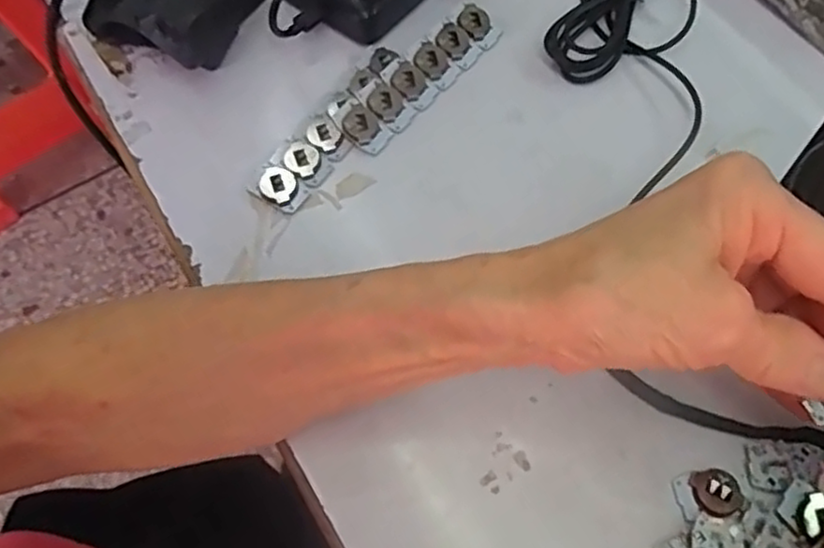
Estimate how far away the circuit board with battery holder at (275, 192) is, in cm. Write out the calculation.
Endpoints: (259, 174), (303, 203)
Physical span ≈ 2.5 cm
Span in the image = sqrt((303 - 259)^2 + (203 - 174)^2) = 53 px
Focal length ≈ 680 px
Distance = focal length * physical span / span in the image = 680 * 2.5 / 53 = 32.1 cm
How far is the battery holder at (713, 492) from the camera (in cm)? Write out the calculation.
Endpoints: (674, 496), (744, 496)
Physical span ≈ 2.7 cm
Span in the image = 744 - 674 = 70 px
Distance = focal length * physical span / span in the image = 680 * 2.7 / 70 = 26.2 cm
